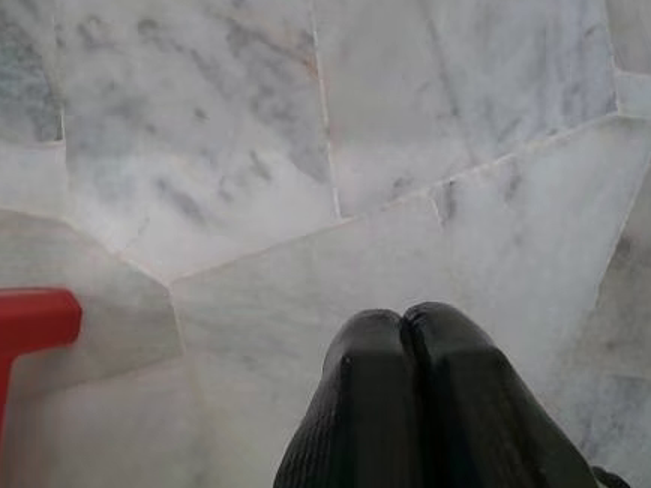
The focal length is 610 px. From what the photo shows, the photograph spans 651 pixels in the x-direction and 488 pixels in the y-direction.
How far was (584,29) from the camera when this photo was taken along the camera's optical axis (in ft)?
2.136

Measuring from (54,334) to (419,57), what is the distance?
1.634 feet

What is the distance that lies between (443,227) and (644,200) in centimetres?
21.1

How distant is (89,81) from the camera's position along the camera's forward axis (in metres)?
0.746

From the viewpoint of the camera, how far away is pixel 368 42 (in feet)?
2.253

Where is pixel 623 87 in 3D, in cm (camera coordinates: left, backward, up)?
(-31.6, -63.8, 16.6)

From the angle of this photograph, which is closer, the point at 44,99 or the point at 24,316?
the point at 24,316

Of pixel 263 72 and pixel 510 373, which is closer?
pixel 510 373

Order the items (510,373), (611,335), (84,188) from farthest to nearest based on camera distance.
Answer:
1. (84,188)
2. (611,335)
3. (510,373)

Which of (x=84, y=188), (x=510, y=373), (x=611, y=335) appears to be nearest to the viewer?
(x=510, y=373)

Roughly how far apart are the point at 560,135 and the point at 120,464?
0.606 metres

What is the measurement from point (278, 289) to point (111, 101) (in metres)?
0.300

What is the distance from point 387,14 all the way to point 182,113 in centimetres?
25.7

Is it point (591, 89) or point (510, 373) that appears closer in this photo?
point (510, 373)

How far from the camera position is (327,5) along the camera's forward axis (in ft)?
2.294

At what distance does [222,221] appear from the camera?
693 millimetres

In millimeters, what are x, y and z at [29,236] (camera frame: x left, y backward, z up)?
(349, -739, 8)

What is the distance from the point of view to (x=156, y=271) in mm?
701

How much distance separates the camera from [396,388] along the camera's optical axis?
0.220 ft

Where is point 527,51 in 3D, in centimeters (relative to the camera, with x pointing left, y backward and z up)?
(-21.8, -65.8, 20.7)

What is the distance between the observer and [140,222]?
712 millimetres

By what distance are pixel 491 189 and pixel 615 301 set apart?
174mm

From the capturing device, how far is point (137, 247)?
70.9 cm
